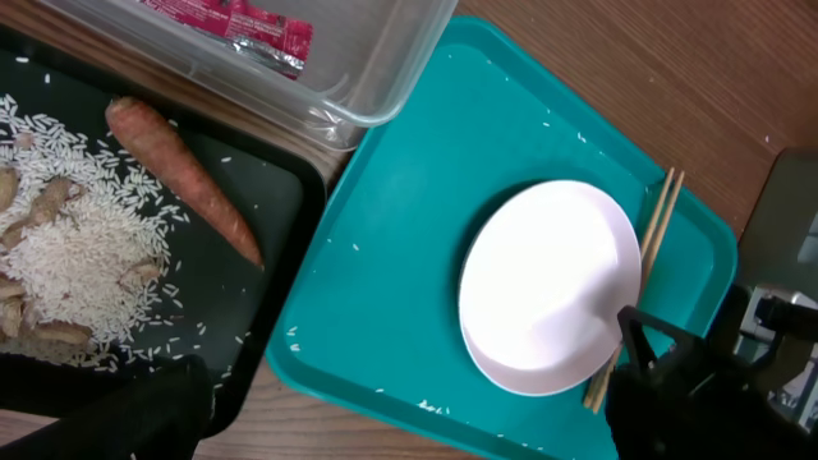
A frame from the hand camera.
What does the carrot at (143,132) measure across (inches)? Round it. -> 1 inch or so.
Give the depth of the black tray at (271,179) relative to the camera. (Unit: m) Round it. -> Its depth is about 0.28 meters.
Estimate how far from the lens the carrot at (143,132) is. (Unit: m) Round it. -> Estimated at 0.23 meters.
